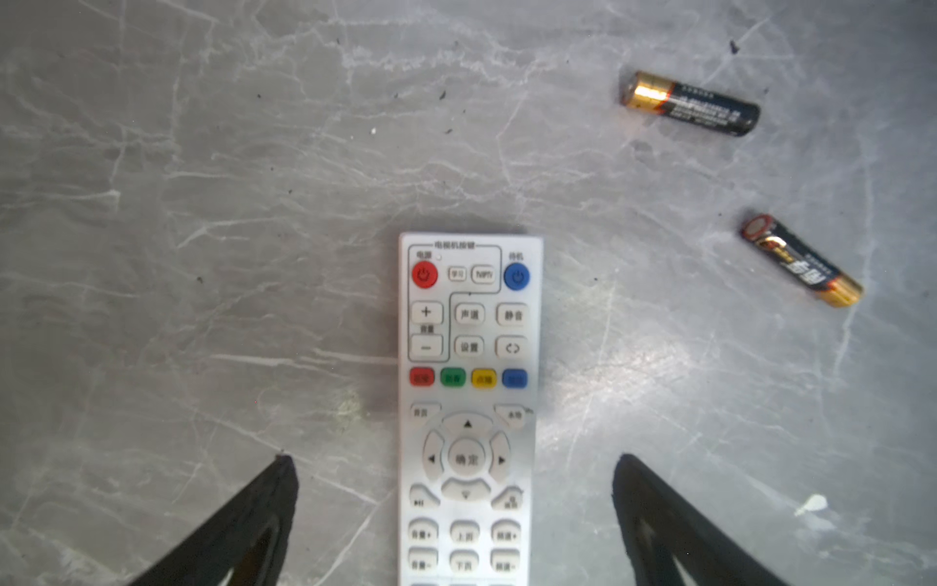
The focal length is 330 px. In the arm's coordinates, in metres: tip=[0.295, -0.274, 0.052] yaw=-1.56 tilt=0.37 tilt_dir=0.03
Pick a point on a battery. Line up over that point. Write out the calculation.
Battery: at (655, 94)
Where the gripper would land: (454, 431)
Gap right in the image ≈ 0.068 m
Gap up in the image ≈ 0.109 m
Image right, in the arm's axes = (cos(yaw), sin(yaw)) = (cos(-1.56), sin(-1.56)) = (0.011, -1.000)
Image up, in the arm's axes = (-sin(yaw), cos(yaw)) = (1.000, 0.011)
Move = gap right × image right + gap up × image up = 0.068 × (0.011, -1.000) + 0.109 × (1.000, 0.011) = (0.110, -0.067) m
Goal = tip + move = (0.295, -0.274) + (0.110, -0.067) = (0.405, -0.341) m
Distance to move = √(0.110² + (-0.067)²) = 0.129 m
Lined up already (within 0.02 m)? 0.129 ≥ 0.02, so no
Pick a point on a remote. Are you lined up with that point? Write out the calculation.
Remote: at (470, 277)
Where the gripper would land: (454, 431)
Gap right in the image ≈ 0.006 m
Gap up in the image ≈ 0.052 m
Image right, in the arm's axes = (cos(yaw), sin(yaw)) = (cos(-1.56), sin(-1.56)) = (0.011, -1.000)
Image up, in the arm's axes = (-sin(yaw), cos(yaw)) = (1.000, 0.011)
Move = gap right × image right + gap up × image up = 0.006 × (0.011, -1.000) + 0.052 × (1.000, 0.011) = (0.052, -0.005) m
Goal = tip + move = (0.295, -0.274) + (0.052, -0.005) = (0.347, -0.279) m
Distance to move = √(0.052² + (-0.005)²) = 0.052 m
Lined up (within 0.02 m)? 0.052 ≥ 0.02, so no
